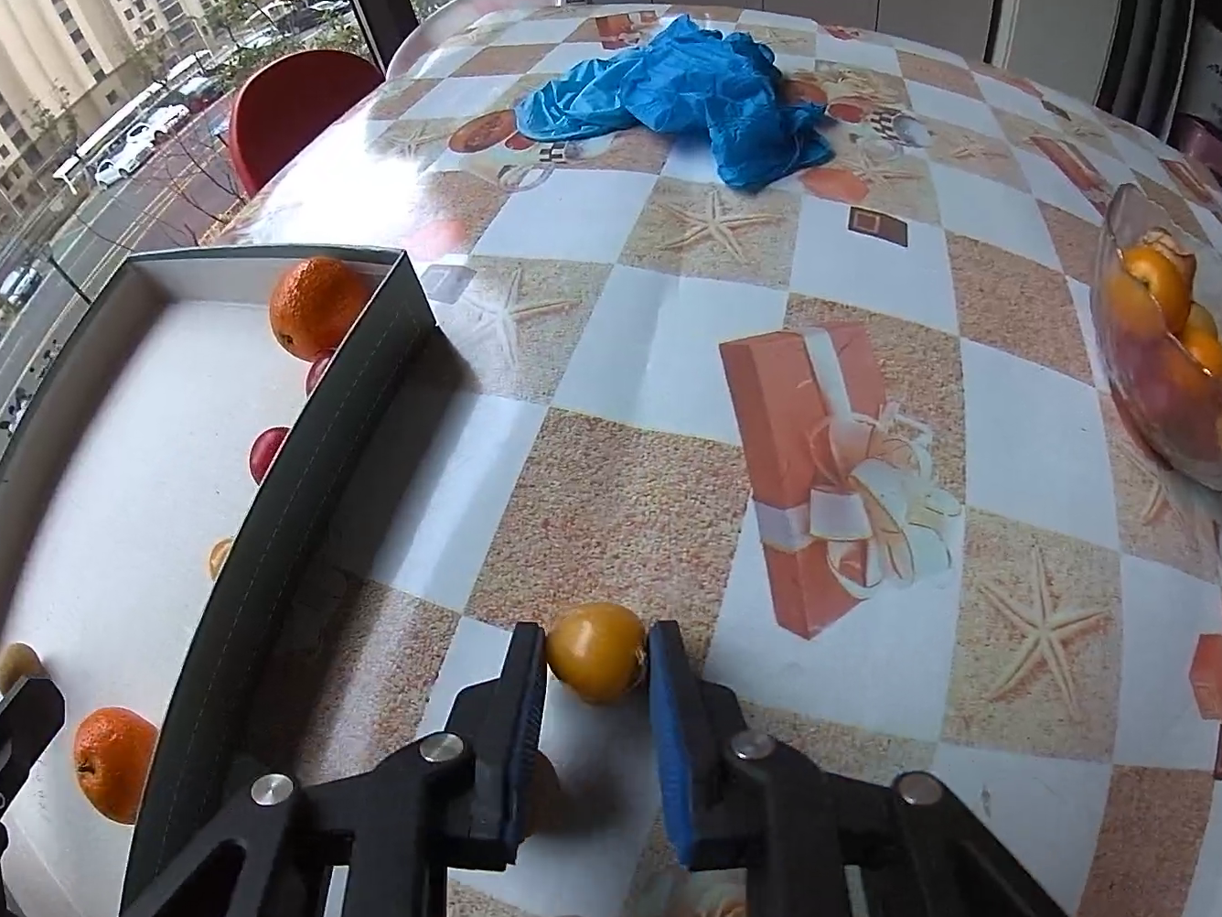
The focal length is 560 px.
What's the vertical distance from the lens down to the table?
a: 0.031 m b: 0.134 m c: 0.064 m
b
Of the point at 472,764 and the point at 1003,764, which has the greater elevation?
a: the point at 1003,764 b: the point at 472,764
b
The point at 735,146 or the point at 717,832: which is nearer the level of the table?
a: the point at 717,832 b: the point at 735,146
b
